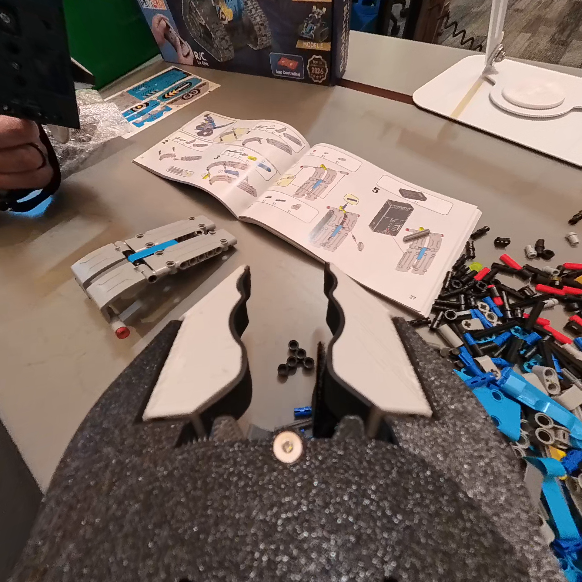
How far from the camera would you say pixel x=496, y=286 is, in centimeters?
around 18cm
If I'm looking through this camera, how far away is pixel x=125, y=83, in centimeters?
around 40cm
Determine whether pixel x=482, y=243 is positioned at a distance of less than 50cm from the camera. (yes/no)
yes
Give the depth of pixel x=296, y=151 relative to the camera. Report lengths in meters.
around 0.27m
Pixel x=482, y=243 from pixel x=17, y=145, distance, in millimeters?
around 411mm
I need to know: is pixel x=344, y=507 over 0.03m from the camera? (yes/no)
yes
